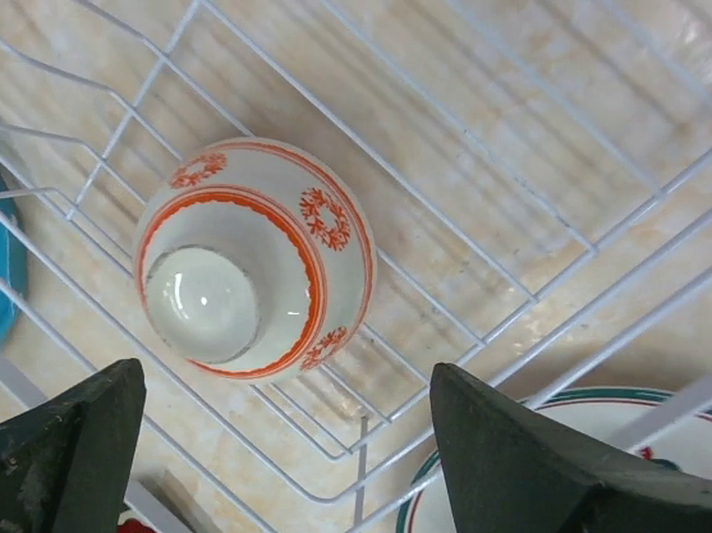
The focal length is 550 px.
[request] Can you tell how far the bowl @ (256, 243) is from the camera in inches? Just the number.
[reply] 8.2
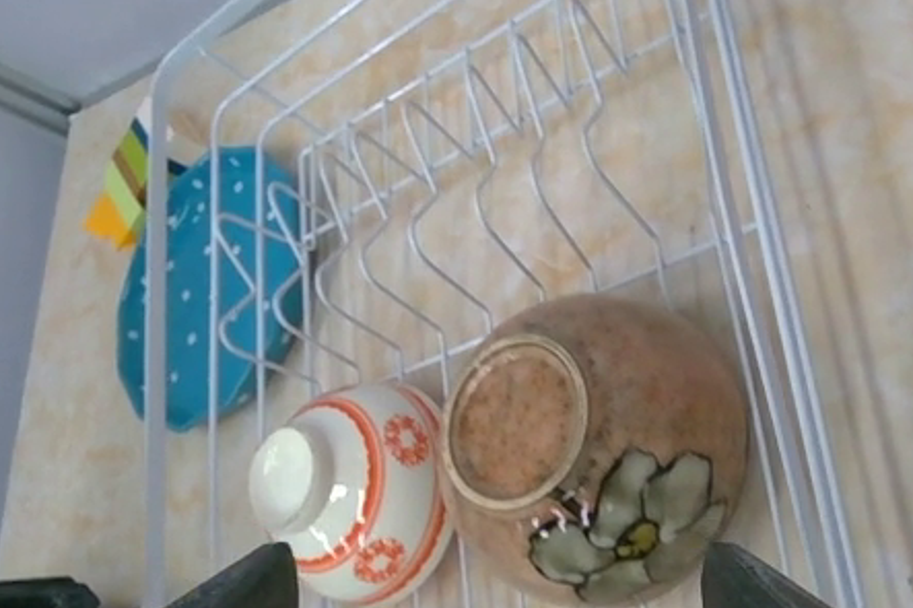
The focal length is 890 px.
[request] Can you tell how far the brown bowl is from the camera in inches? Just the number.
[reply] 12.1
